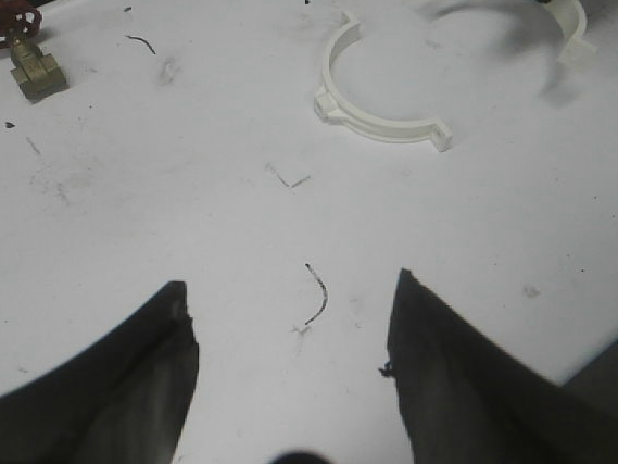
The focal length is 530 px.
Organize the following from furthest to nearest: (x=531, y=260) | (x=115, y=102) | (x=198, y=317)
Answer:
(x=115, y=102), (x=531, y=260), (x=198, y=317)

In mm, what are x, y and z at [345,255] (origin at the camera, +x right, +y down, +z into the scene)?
(25, 16, 367)

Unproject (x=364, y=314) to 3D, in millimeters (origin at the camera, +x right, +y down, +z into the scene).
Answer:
(36, 53, 350)

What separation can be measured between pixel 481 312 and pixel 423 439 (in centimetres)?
26.5

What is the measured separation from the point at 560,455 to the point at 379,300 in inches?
11.46

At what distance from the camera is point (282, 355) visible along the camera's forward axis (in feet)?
1.105

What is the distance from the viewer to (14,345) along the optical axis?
33.5 cm

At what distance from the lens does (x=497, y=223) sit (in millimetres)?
379

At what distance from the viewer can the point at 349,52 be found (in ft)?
1.468

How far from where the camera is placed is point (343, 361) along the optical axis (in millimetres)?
336

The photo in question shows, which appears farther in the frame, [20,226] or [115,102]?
[115,102]

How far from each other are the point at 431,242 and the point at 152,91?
0.249 metres

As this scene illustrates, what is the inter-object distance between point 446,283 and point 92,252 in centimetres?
24.0

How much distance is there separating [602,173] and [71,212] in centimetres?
38.6

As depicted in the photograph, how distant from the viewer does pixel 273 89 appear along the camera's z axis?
42.8 cm

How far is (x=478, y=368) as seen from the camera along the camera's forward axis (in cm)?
8.4

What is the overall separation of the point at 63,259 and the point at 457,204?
27.6 centimetres

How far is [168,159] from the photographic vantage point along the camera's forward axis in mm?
397

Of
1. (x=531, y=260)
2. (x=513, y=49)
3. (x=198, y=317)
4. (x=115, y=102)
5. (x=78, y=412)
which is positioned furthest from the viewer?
(x=513, y=49)

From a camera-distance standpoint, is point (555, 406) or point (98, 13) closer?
point (555, 406)

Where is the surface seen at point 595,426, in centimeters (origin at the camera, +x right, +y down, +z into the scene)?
(3.6, 2.4, 7.0)

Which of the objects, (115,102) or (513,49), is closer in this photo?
(115,102)

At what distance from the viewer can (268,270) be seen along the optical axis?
361 millimetres
